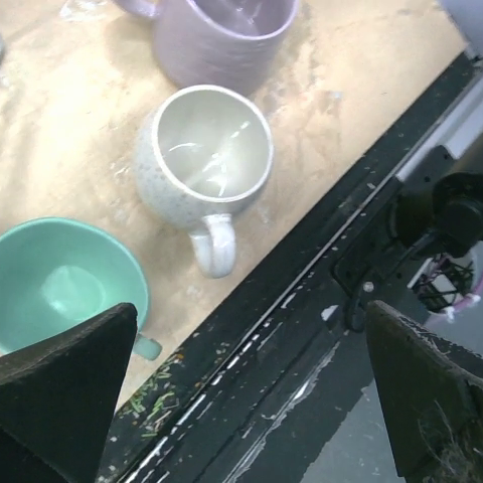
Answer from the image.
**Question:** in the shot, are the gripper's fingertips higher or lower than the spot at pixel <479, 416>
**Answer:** Higher.

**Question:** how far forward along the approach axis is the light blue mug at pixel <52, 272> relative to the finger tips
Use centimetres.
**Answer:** 9.1 cm.

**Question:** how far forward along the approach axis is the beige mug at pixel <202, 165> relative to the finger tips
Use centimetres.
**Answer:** 18.3 cm.

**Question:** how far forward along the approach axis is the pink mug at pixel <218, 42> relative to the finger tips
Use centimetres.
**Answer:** 20.1 cm.

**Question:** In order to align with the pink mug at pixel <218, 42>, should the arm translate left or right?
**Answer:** Left.

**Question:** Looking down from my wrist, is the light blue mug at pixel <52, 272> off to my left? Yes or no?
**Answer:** Yes.

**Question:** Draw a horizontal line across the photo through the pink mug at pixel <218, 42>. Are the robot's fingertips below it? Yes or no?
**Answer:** Yes.

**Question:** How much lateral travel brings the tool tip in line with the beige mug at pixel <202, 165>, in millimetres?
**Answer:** Left 47 mm.

